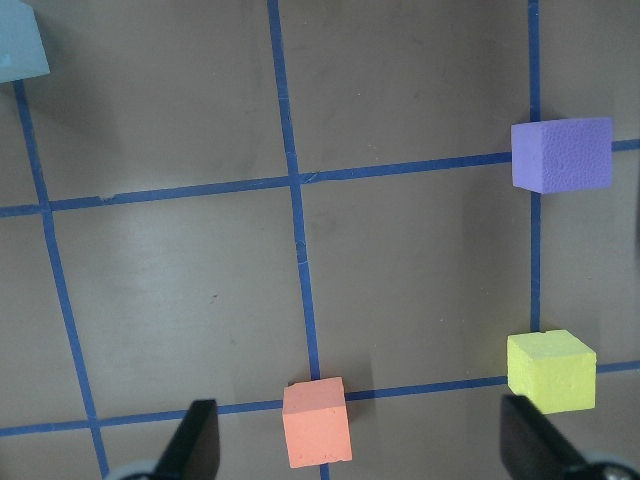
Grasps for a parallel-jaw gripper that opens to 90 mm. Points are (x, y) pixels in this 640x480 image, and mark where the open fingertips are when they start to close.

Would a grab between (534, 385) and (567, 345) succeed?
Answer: No

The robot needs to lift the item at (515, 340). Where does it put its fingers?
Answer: [[522, 398], [579, 331]]

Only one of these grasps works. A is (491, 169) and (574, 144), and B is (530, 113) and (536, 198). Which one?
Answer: B

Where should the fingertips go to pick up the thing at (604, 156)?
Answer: [[554, 110], [566, 196]]

